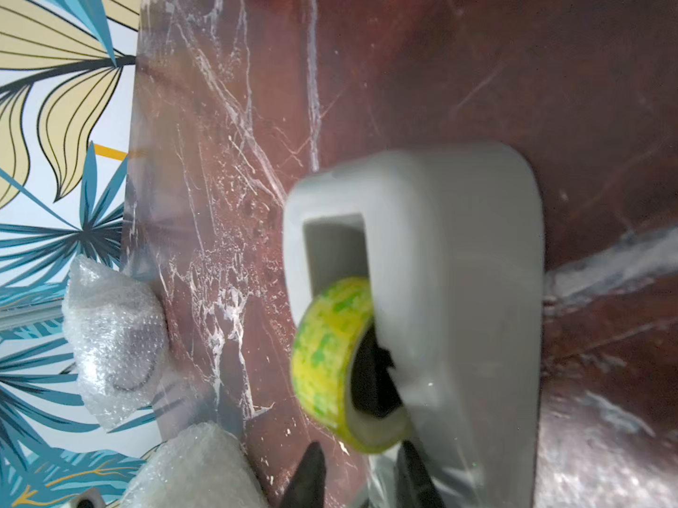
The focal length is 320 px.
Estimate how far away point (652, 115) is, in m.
0.068
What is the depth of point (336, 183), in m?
0.072
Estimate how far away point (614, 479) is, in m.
0.087
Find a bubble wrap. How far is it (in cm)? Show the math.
Position in the image: (114, 326)
Endpoints: (98, 263), (135, 410)
Size in pixels = sqrt((135 - 98)**2 + (410 - 263)**2) = 152 px
Real size ~ 19.5 cm
Depth = focal length * real size / size in pixels = 320 * 19.5 / 152 = 41.1 cm
